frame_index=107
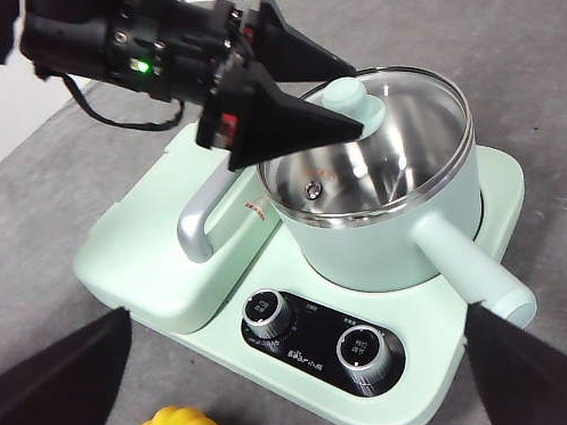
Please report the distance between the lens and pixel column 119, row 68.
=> approx. 30.5 centimetres
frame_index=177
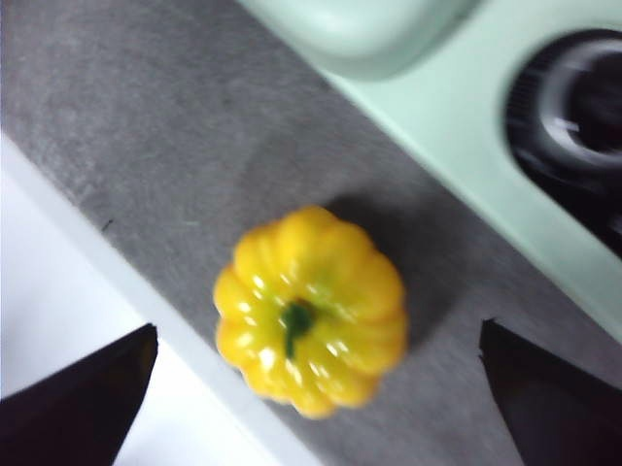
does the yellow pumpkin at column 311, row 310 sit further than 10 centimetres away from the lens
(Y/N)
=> Y
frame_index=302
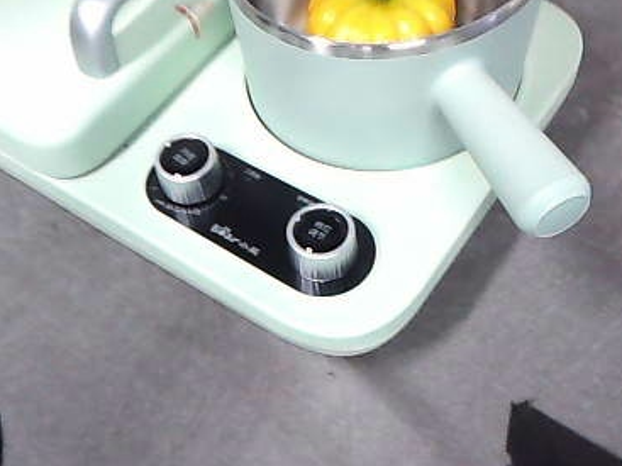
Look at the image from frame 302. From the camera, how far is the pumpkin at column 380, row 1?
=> approx. 39.4 centimetres
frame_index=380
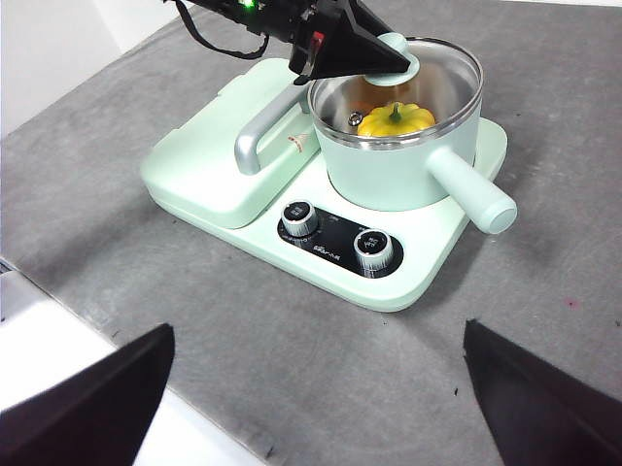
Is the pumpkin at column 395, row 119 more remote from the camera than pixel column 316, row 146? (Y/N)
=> N
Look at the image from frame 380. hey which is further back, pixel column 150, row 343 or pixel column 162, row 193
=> pixel column 162, row 193
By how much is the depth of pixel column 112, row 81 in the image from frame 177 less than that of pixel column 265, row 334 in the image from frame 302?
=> 17.7 centimetres
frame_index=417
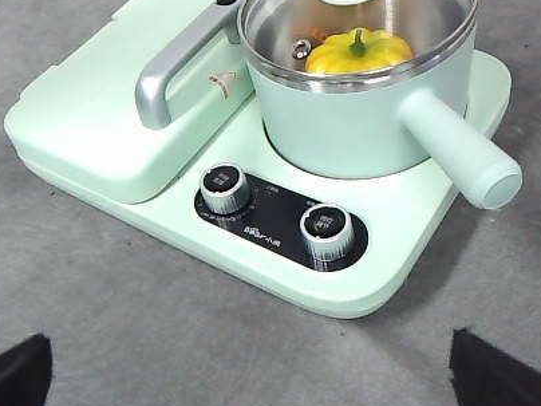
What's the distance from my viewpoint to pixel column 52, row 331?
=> approx. 46.1 centimetres
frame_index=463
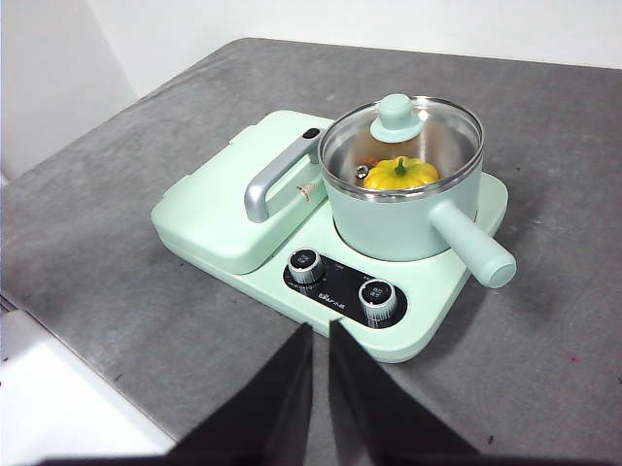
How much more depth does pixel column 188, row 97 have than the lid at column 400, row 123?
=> approx. 54.3 centimetres
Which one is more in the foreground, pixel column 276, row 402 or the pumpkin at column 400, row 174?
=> pixel column 276, row 402
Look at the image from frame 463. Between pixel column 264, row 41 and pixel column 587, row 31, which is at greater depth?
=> pixel column 264, row 41
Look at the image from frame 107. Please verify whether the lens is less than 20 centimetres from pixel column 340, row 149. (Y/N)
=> N
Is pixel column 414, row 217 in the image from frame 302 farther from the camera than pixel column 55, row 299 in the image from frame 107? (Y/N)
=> N
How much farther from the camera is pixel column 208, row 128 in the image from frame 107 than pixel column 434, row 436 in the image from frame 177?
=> 8.7 centimetres
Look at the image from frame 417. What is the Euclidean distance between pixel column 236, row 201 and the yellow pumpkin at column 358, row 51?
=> approx. 13.6 centimetres
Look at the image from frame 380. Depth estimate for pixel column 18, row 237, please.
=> approx. 61.2 centimetres
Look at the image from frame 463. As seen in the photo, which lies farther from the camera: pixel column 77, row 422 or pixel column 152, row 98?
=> pixel column 152, row 98
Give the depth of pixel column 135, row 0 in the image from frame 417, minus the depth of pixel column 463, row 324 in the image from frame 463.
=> 15.4 centimetres
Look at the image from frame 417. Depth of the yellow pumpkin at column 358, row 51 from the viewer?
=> approx. 42.7 centimetres
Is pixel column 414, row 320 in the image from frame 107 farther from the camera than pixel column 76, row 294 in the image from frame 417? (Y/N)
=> N
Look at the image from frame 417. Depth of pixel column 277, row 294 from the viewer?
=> approx. 40.3 centimetres
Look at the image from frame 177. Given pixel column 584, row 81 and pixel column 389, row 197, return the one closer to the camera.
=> pixel column 584, row 81
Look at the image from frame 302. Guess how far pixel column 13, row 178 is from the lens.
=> approx. 49.3 centimetres
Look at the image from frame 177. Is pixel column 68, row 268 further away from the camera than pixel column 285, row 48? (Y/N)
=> Y
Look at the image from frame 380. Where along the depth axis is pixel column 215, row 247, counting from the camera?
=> approx. 52.4 centimetres
